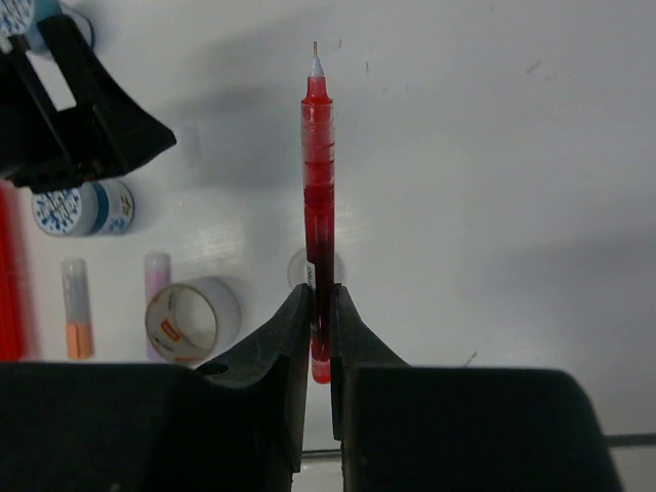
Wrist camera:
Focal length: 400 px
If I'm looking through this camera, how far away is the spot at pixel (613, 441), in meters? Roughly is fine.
Roughly 0.35 m.
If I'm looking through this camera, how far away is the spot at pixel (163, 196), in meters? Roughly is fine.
Roughly 0.44 m.
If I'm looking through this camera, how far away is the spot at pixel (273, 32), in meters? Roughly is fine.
Roughly 0.40 m.
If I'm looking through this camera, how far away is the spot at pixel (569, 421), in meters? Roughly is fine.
Roughly 0.03 m.
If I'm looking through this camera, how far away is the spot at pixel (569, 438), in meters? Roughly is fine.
Roughly 0.03 m.
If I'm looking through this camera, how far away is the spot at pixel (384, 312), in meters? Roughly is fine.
Roughly 0.39 m.
